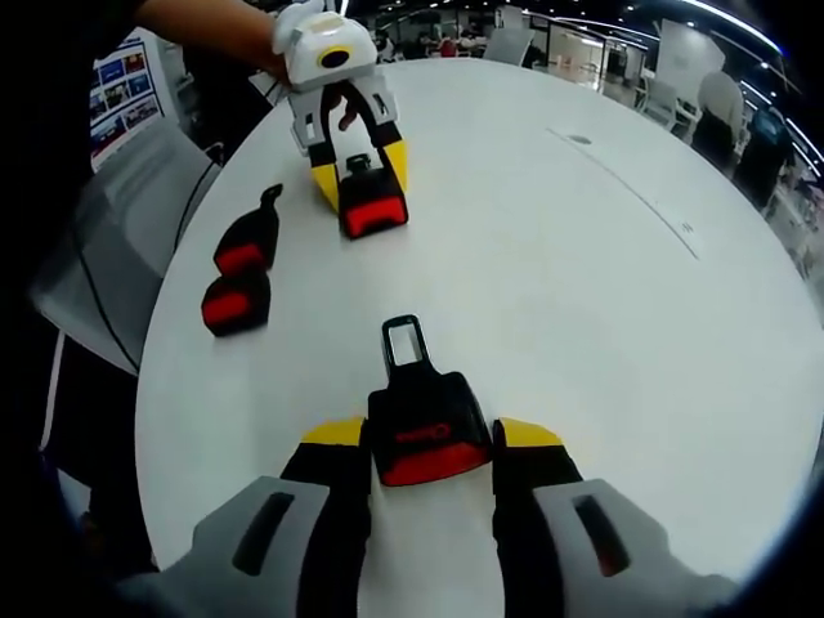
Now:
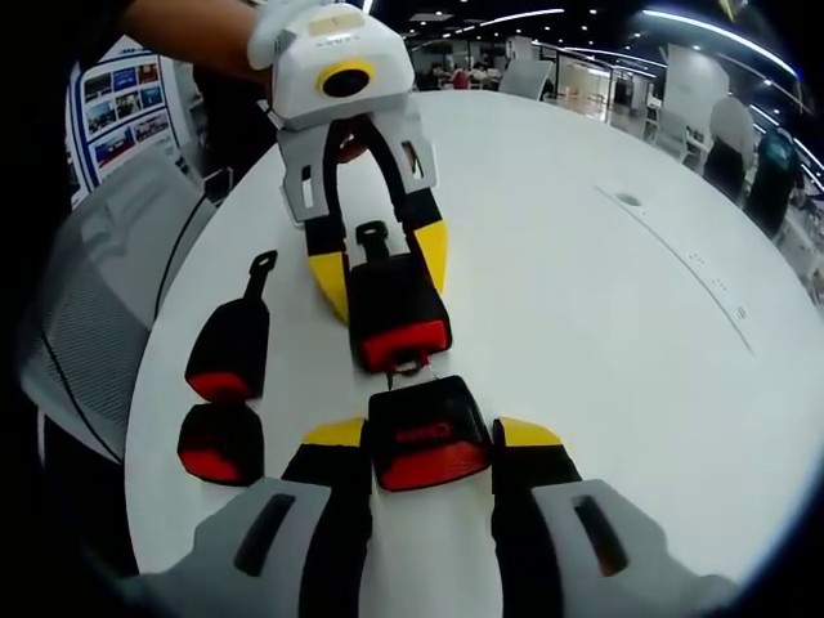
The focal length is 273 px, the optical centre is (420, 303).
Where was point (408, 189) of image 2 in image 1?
[378, 122]
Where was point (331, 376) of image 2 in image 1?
[326, 246]
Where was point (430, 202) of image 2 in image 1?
[394, 129]
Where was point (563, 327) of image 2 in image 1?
[500, 211]
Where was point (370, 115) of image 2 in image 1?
[350, 79]
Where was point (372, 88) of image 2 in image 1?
[351, 61]
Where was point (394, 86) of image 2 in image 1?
[365, 60]
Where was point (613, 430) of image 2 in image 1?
[542, 275]
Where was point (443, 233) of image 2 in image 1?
[404, 146]
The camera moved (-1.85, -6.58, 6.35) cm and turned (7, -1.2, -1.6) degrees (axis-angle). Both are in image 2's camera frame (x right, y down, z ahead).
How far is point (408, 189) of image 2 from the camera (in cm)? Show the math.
Match in image 1: (378, 122)
Lens distortion: too large to triangulate
Depth ≈ 15.6 cm
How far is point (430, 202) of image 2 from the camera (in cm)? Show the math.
Match in image 1: (394, 129)
Lens distortion: too large to triangulate
Depth ≈ 16.2 cm
